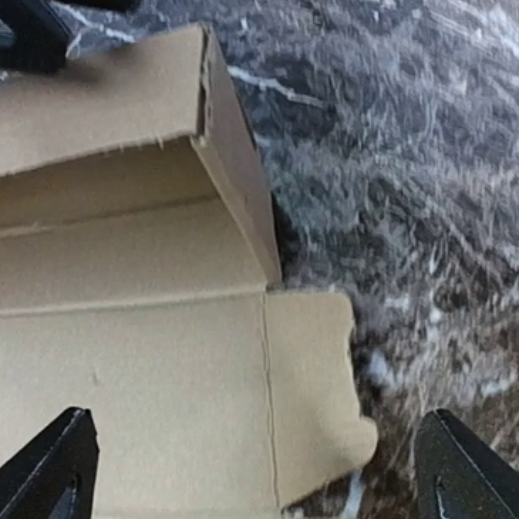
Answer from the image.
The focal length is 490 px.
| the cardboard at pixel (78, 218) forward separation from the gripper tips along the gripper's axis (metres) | 0.143 |
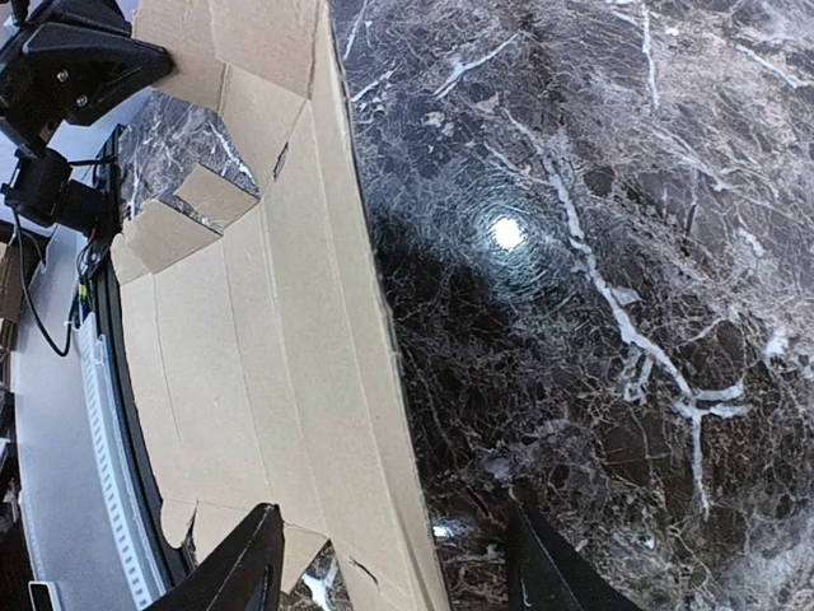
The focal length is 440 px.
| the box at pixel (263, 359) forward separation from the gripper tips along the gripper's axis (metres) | 0.125 |
